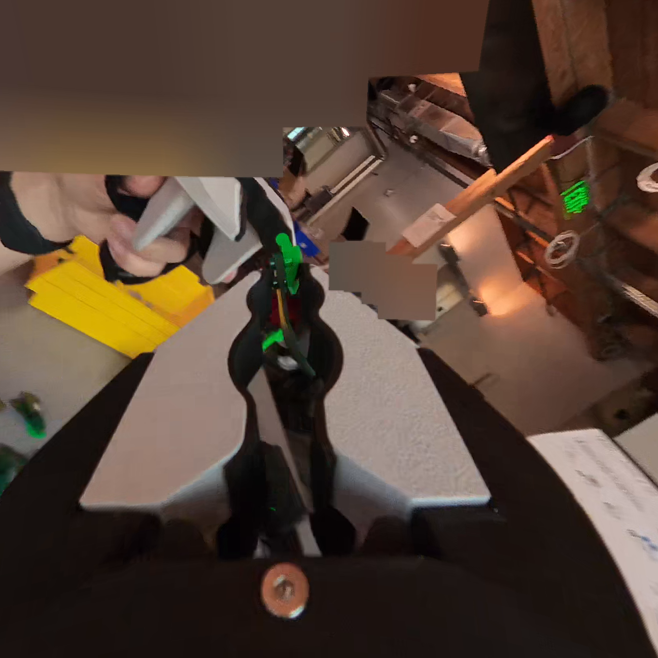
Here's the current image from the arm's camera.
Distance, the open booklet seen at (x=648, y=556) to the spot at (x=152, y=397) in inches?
roughly 25.8 in

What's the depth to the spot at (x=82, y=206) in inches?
roughly 9.5 in

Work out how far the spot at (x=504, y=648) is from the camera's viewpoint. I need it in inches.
roughly 1.9 in

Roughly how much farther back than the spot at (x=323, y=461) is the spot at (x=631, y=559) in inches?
roughly 17.9 in

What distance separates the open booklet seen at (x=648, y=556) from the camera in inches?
roughly 21.0 in

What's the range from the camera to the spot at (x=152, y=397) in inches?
roughly 3.2 in

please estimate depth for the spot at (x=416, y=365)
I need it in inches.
roughly 3.7 in

